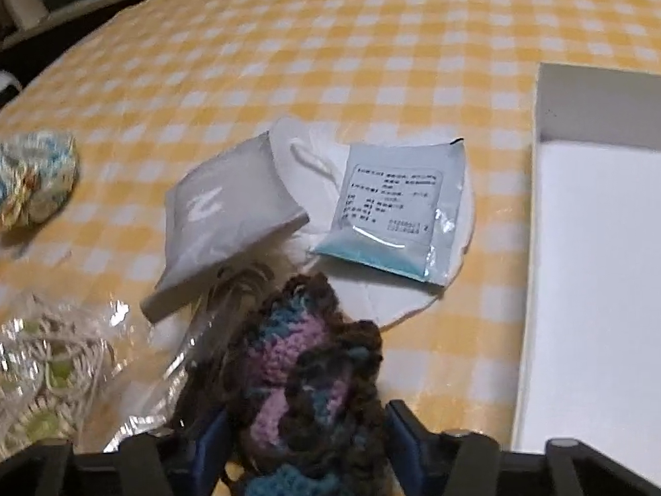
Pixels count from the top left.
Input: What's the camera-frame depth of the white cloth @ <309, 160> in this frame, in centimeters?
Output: It's roughly 28.6 centimeters from the lens.
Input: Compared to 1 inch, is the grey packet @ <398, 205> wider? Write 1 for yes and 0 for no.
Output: 1
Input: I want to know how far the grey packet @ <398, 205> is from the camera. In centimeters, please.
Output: Its depth is about 24.5 centimeters.
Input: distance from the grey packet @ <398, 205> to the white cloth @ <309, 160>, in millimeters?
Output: I get 70 millimeters.
